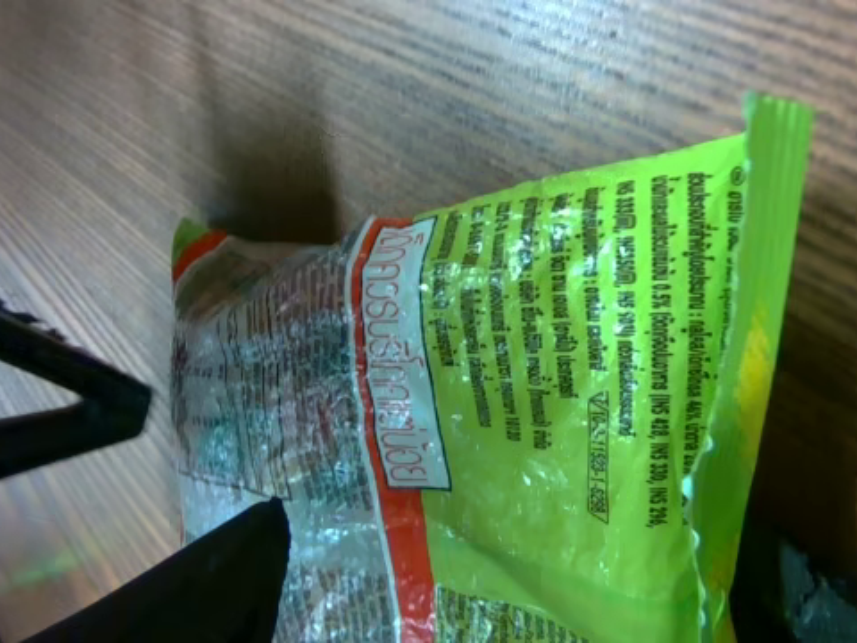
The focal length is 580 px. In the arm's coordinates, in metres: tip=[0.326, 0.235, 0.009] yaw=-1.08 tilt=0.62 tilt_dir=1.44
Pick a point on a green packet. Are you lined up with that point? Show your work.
Green packet: at (474, 377)
Going straight down, the gripper lands at: (505, 532)
Offset right in the image ≈ -0.003 m
Offset up in the image ≈ 0.026 m
Image right, in the arm's axes = (cos(yaw), sin(yaw)) = (cos(-1.08), sin(-1.08)) = (0.471, -0.882)
Image up, in the arm's axes = (-sin(yaw), cos(yaw)) = (0.882, 0.471)
Move = offset right × image right + offset up × image up = -0.003 × (0.471, -0.882) + 0.026 × (0.882, 0.471) = (0.022, 0.015) m
Goal = tip + move = (0.326, 0.235) + (0.022, 0.015) = (0.348, 0.250) m
Length of the move = √(0.022² + 0.015²) = 0.027 m
Lined up (within 0.02 m)? 0.027 ≥ 0.02, so no
